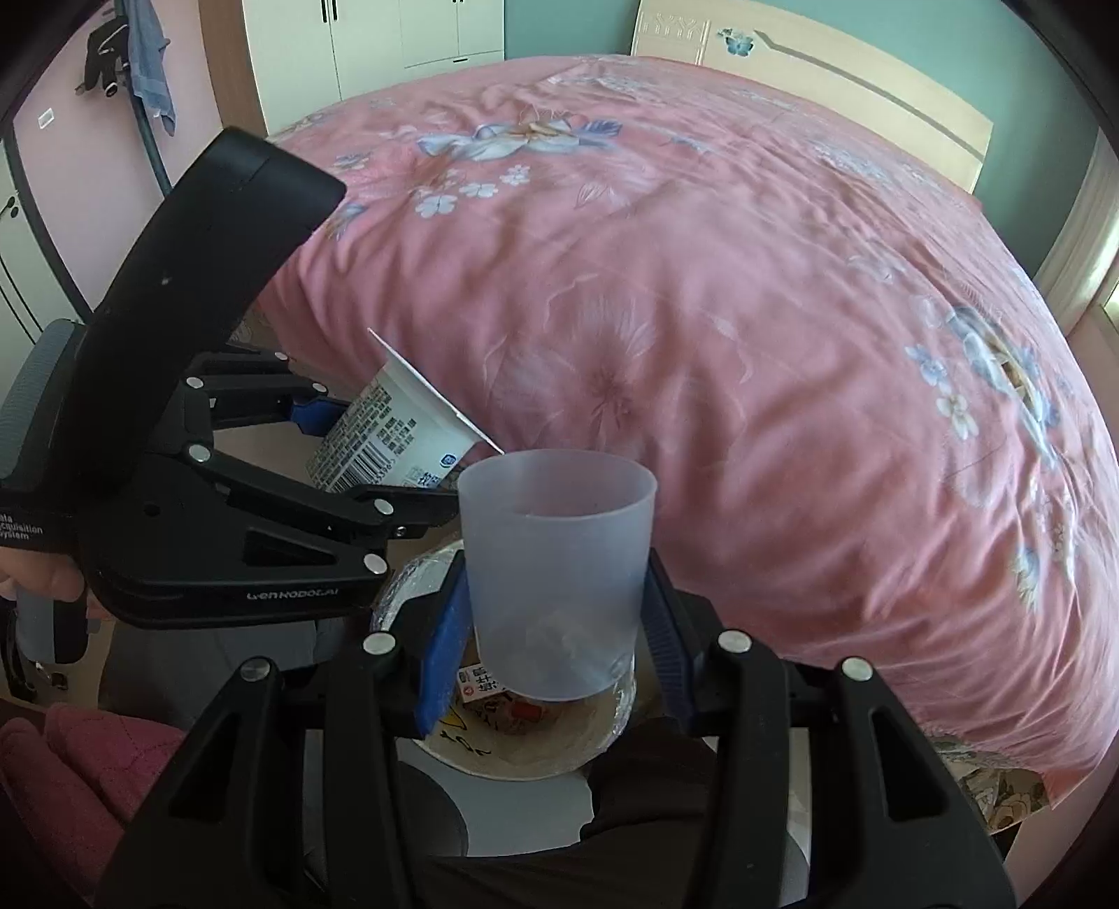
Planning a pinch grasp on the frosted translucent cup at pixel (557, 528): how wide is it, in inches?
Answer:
about 1.7 inches
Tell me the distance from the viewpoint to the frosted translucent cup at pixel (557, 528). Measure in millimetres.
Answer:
about 83 millimetres
